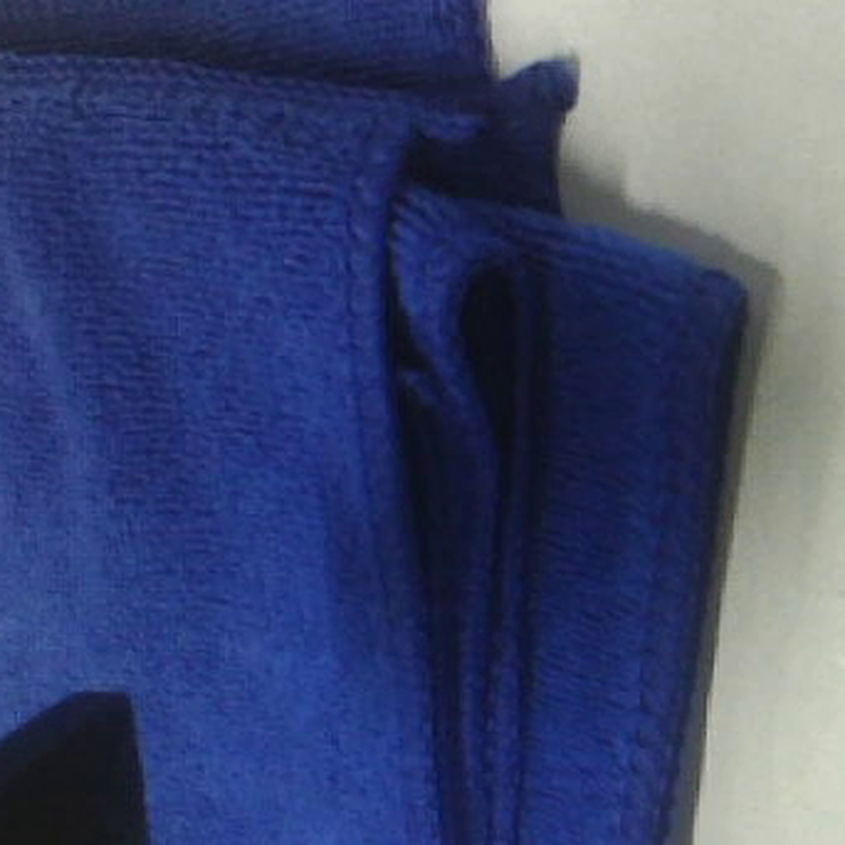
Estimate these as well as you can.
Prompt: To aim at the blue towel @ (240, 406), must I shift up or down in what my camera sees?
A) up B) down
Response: A

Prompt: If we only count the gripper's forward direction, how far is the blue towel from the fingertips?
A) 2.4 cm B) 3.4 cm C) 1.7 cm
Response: B

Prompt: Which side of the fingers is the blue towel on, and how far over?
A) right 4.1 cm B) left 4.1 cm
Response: B

